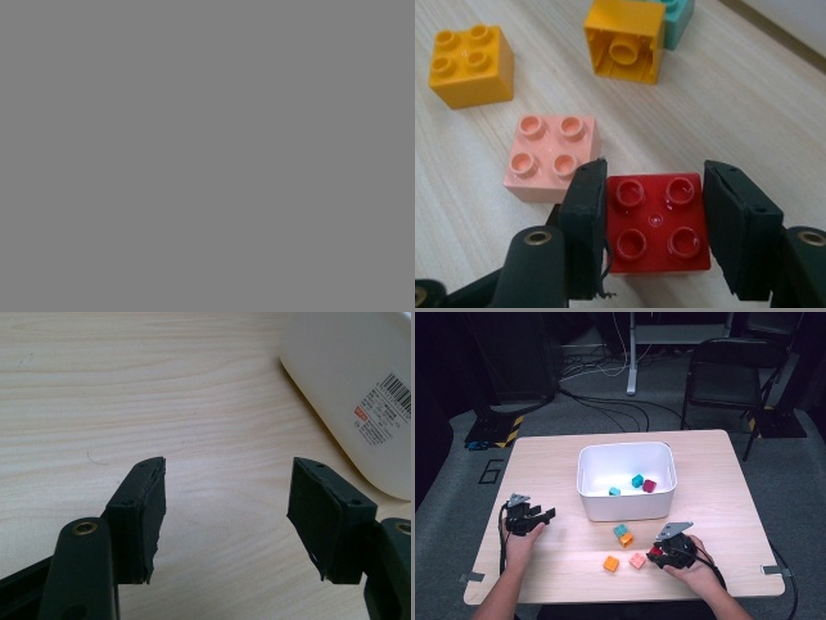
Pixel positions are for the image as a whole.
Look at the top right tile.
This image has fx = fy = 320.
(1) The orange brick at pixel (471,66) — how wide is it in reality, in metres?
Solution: Around 0.037 m across.
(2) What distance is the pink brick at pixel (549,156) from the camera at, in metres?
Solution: Depth: 0.121 m.
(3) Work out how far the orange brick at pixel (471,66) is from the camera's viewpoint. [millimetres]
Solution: Looks like 138 mm.
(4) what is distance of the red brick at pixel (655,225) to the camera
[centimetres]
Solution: Approximately 9.6 cm.
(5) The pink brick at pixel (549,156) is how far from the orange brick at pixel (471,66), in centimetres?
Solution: ~5.8 cm
